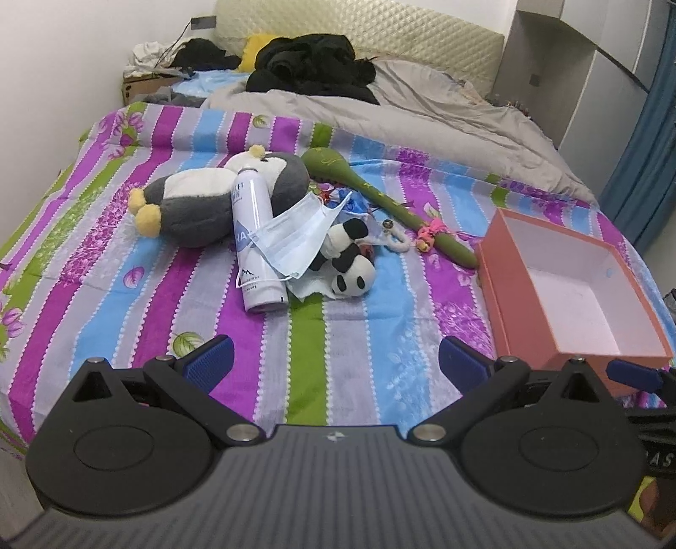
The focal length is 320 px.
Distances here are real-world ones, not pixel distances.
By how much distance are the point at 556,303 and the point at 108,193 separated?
0.97 m

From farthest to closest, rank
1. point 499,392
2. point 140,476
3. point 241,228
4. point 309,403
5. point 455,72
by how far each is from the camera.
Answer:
point 455,72
point 241,228
point 309,403
point 499,392
point 140,476

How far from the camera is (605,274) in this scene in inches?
20.40

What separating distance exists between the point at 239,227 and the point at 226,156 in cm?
37.4

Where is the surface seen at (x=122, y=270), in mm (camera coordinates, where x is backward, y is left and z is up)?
(-429, 350, -8)

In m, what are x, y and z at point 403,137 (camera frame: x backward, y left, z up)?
(-0.751, -0.168, 0.330)

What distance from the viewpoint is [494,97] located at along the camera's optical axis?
5.830ft

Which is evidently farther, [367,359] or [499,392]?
[367,359]

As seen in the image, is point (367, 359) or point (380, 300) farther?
point (380, 300)

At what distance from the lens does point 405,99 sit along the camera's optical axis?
3.328 ft

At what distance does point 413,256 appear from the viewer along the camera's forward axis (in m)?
0.55

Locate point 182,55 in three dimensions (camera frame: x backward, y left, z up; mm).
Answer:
(-1348, 884, 1202)

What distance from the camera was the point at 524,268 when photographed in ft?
1.27

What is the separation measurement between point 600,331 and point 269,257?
2.104 ft

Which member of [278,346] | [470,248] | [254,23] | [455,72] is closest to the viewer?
[278,346]

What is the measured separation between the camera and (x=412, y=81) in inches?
40.43

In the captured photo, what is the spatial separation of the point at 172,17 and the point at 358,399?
2.30 m

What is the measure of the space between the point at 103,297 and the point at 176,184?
21.3 centimetres

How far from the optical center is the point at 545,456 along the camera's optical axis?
4.3 centimetres

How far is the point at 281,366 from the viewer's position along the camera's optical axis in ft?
1.19

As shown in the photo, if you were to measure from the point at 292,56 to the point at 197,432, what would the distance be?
3.902 feet

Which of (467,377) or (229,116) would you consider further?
(229,116)

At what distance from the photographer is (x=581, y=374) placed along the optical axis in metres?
0.07
